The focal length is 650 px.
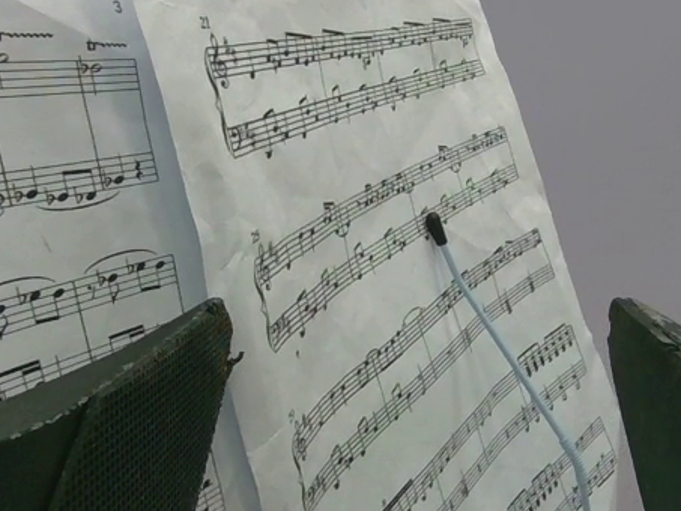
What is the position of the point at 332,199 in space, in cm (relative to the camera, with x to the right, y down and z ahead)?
(-0.2, -1.8, 21.1)

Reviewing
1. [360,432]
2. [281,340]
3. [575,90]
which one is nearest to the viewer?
[281,340]

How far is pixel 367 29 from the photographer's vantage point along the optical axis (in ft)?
0.75

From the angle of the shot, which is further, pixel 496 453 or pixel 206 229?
pixel 496 453

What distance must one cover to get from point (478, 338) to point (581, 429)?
0.09 m

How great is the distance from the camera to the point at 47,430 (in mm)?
82

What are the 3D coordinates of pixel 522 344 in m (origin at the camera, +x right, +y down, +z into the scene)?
(0.084, 0.041, 0.293)

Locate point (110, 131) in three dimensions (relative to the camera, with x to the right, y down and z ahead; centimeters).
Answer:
(-5.2, -2.8, 15.4)

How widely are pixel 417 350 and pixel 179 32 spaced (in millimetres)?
136

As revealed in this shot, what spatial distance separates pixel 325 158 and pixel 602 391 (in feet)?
0.67

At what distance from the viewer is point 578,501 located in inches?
11.98

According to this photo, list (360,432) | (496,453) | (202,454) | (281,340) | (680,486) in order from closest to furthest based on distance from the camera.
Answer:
(680,486), (202,454), (281,340), (360,432), (496,453)

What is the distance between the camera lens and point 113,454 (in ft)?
0.32

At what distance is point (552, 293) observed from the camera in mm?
309

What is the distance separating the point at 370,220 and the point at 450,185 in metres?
0.06

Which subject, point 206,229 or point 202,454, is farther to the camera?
point 206,229

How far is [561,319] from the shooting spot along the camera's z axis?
310mm

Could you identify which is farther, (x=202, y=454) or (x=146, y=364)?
(x=202, y=454)

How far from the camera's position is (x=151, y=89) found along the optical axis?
16.1 centimetres

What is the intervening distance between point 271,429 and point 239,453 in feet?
0.04

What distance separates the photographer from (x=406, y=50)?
0.25 metres

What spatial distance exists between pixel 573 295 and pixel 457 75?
0.412 feet

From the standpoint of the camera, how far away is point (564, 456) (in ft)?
0.99
